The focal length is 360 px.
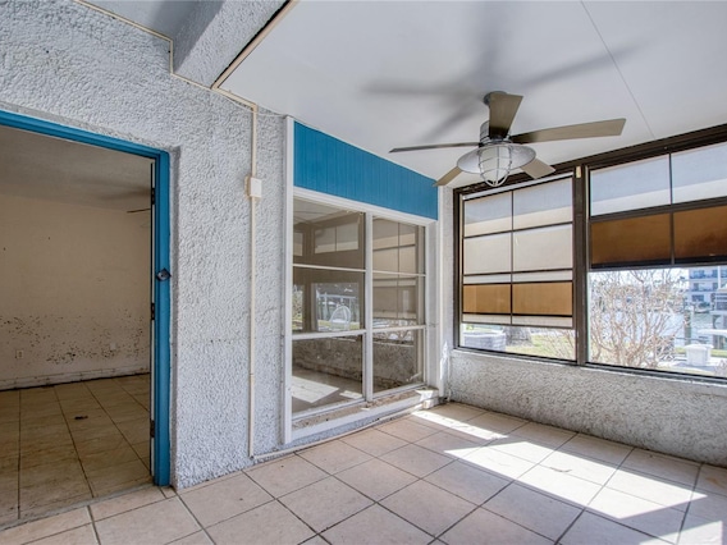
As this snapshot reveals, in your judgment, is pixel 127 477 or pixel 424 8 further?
pixel 127 477

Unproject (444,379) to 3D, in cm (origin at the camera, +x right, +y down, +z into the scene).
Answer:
(98, 129, 437)

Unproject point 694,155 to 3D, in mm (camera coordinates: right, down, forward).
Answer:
(2806, -994, 3110)

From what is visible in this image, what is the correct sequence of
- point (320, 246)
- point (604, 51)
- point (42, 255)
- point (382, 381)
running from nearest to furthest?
point (604, 51) < point (320, 246) < point (382, 381) < point (42, 255)

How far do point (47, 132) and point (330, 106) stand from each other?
1777 mm

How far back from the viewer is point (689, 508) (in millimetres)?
2253

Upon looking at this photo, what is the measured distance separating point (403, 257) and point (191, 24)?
2912 millimetres

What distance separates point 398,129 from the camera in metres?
3.12

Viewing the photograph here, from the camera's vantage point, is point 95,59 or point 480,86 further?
point 480,86

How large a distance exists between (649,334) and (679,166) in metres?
1.52

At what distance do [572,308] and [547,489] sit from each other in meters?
1.84

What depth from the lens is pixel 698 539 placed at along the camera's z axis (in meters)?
1.97

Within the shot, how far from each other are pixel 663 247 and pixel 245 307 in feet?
11.7

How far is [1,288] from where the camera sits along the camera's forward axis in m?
4.75

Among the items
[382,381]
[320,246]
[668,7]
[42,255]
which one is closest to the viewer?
[668,7]

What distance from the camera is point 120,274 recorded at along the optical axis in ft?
18.7

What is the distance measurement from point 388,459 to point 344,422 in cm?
58

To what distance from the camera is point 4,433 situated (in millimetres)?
3166

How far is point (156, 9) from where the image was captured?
2018mm

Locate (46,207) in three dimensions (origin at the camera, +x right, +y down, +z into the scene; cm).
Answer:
(-456, -93, 510)

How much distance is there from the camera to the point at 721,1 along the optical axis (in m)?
1.77

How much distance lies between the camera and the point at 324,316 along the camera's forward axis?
3310mm

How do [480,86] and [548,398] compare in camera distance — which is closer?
[480,86]
